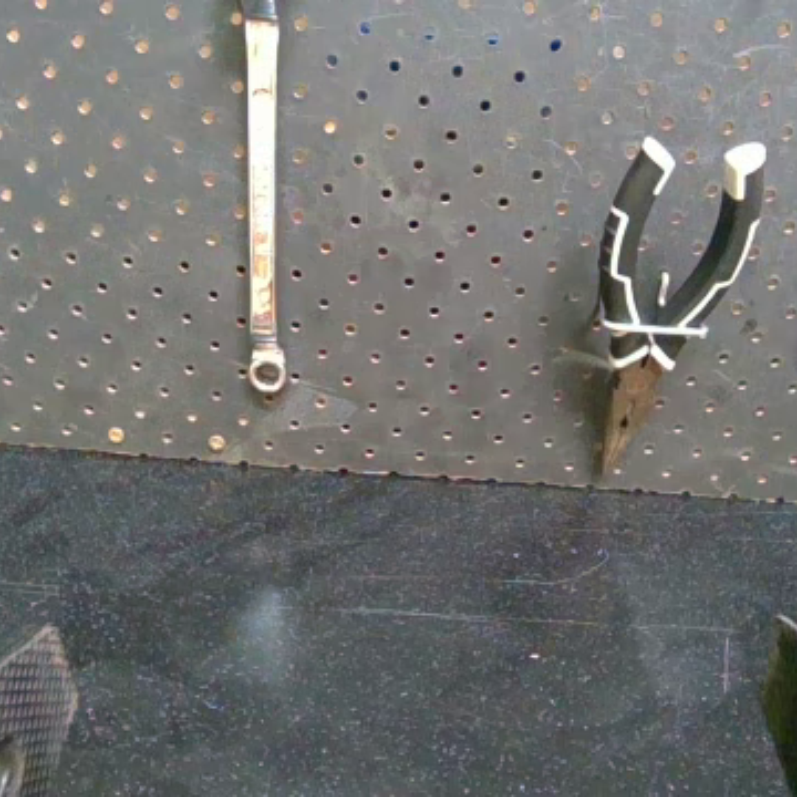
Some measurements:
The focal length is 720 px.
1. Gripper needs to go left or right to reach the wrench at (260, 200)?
left
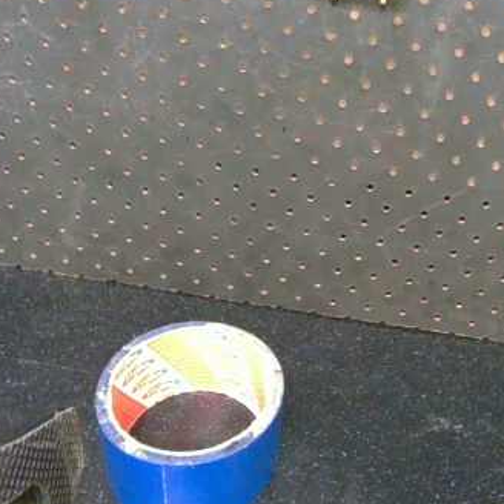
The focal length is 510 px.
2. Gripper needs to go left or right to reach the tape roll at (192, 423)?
left
